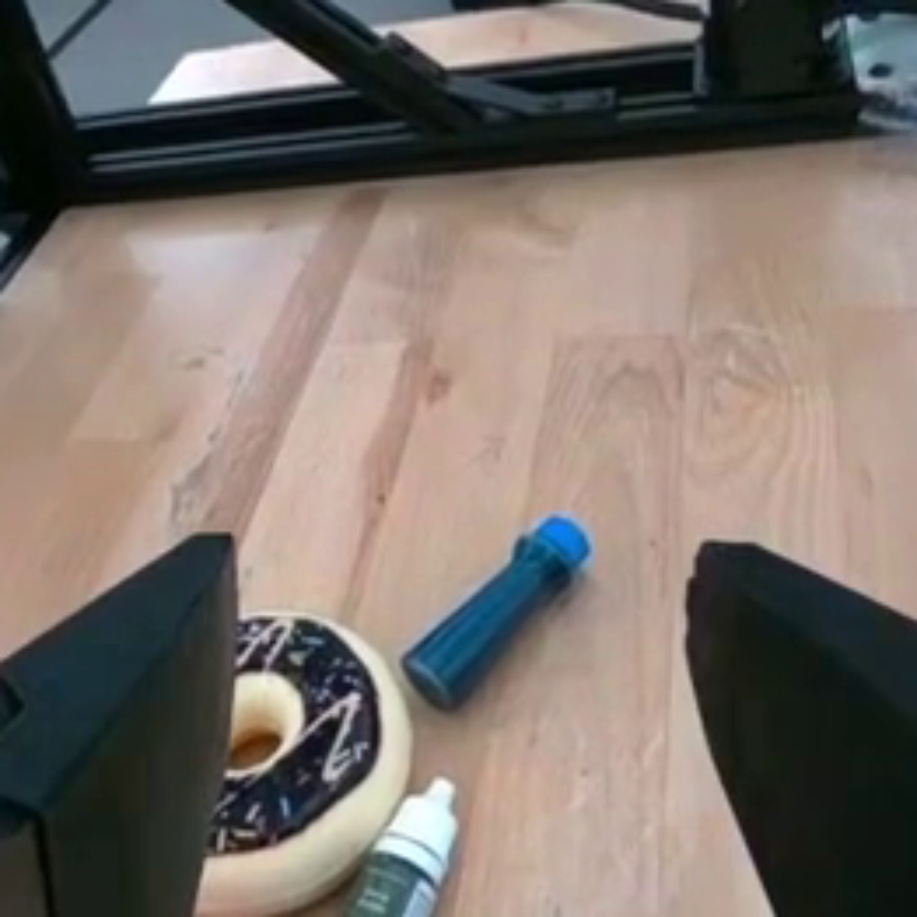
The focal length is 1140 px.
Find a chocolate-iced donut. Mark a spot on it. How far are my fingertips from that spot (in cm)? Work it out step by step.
Where the fingertips would meet: pixel (458, 576), depth ≈ 10.9 cm
Chocolate-iced donut: pixel (309, 799), depth ≈ 26.6 cm
Forward = object depth - fingertip depth = 26.6 - 10.9 = 15.7 cm
Right of the fingertips ≈ -2.0 cm
Down from the fingertips ≈ 7.9 cm
Total distance = sqrt(forward^2 + right^2 + down^2) = sqrt(15.7^2 + (-2.0)^2 + 7.9^2) = 17.7 cm
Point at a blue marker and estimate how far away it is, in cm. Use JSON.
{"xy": [449, 663], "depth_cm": 30.0}
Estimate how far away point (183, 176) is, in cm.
57.6
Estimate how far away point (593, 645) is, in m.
0.313
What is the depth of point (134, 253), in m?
0.551
